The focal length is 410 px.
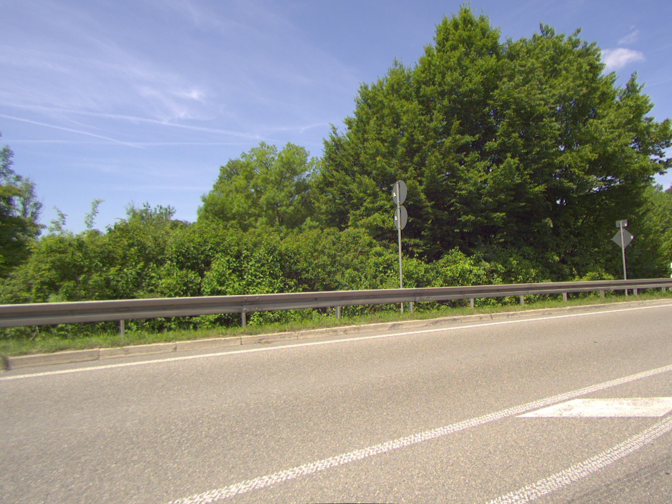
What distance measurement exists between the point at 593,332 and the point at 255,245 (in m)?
8.13

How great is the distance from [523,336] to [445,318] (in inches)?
79.8

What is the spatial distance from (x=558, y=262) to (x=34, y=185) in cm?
3702

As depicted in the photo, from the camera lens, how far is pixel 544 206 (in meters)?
16.6

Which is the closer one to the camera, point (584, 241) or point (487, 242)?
point (487, 242)

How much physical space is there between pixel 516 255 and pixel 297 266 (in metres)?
8.33

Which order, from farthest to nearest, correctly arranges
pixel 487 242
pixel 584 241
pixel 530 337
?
pixel 584 241, pixel 487 242, pixel 530 337

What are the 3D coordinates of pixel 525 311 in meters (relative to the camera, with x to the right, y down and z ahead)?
(4.90, 1.49, 10.48)

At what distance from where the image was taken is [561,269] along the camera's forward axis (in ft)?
52.6

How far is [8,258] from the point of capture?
8.78 meters

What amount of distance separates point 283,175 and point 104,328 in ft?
65.8

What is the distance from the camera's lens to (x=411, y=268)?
41.7 ft

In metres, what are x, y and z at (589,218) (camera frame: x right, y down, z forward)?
(10.84, -1.37, 17.23)

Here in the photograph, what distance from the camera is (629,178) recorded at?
52.4 feet

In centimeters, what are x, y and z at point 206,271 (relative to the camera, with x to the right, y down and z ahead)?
(-301, 45, 975)

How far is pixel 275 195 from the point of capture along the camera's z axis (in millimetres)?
25478

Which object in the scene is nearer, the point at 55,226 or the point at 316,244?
the point at 55,226

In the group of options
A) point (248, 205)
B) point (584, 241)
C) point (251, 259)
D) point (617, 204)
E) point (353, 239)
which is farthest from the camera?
point (248, 205)

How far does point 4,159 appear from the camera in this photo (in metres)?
28.5

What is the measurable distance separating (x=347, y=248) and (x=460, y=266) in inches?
148

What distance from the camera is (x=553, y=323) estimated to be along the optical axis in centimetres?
888

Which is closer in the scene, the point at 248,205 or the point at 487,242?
the point at 487,242

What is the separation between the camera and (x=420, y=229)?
16.1 metres
